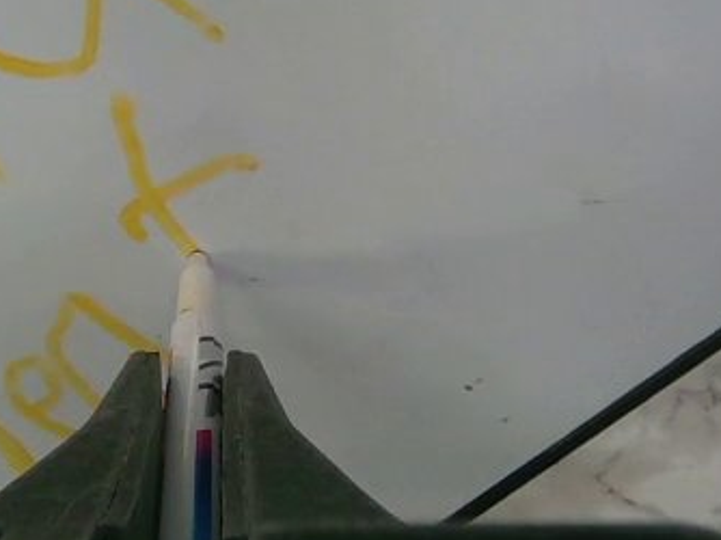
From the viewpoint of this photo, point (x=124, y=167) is 0.170 meters away.
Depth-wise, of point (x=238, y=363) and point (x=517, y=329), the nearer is point (x=238, y=363).
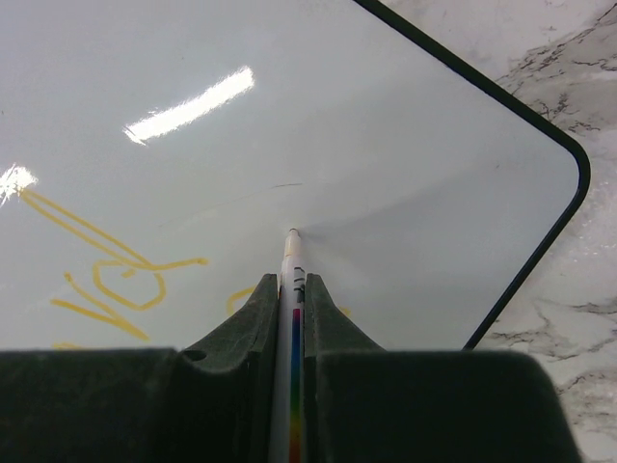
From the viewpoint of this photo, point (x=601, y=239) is 0.208 meters away.
